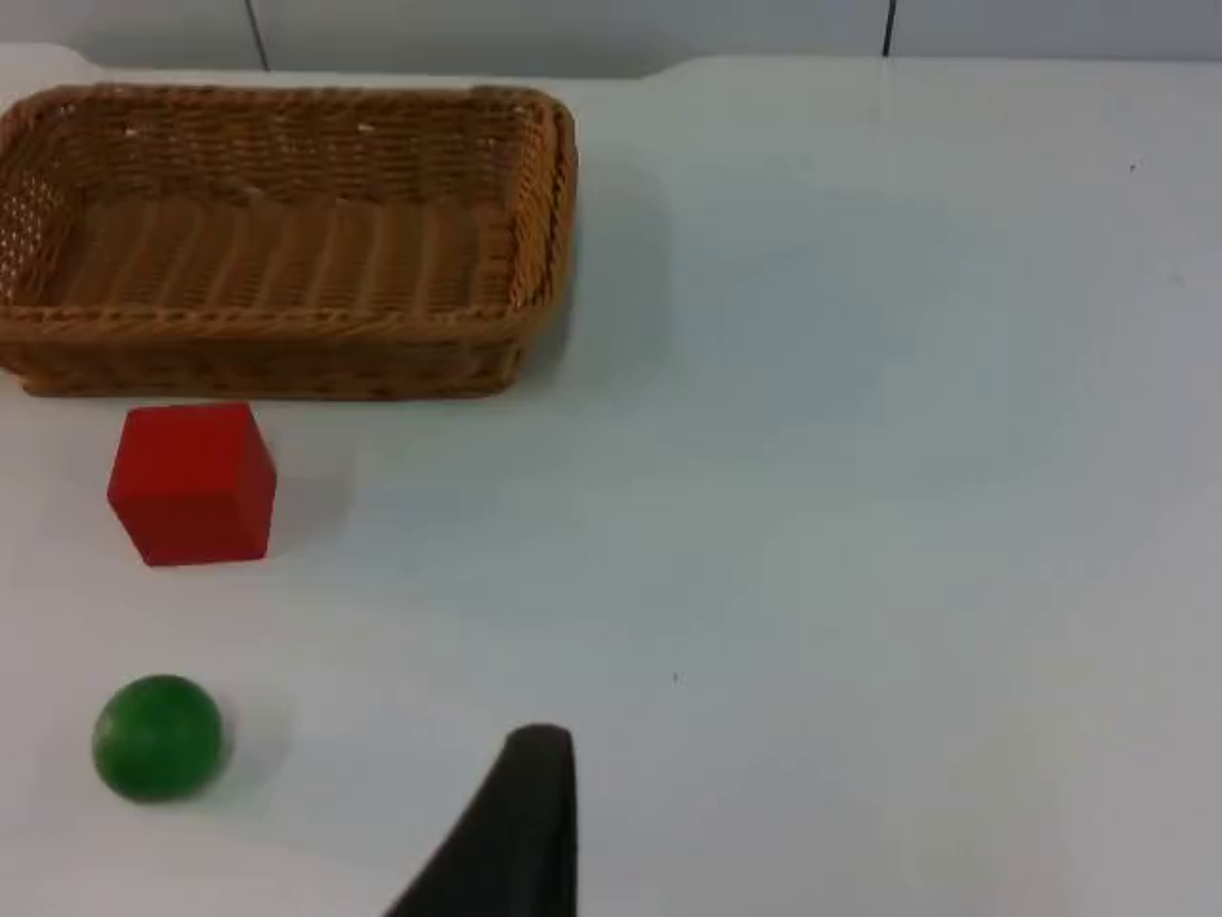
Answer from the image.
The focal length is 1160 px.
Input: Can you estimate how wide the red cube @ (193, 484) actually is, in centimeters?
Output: The red cube @ (193, 484) measures 6.8 cm across.
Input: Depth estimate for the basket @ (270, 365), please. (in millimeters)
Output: The depth of the basket @ (270, 365) is 527 mm.
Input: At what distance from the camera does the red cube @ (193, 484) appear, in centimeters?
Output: The camera sees the red cube @ (193, 484) at a depth of 46.0 cm.
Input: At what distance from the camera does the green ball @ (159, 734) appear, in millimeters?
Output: The estimated depth of the green ball @ (159, 734) from the camera is 404 mm.
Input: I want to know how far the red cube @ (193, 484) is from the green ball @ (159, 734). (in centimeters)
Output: The 3D distance between the red cube @ (193, 484) and the green ball @ (159, 734) comes to 10.3 cm.
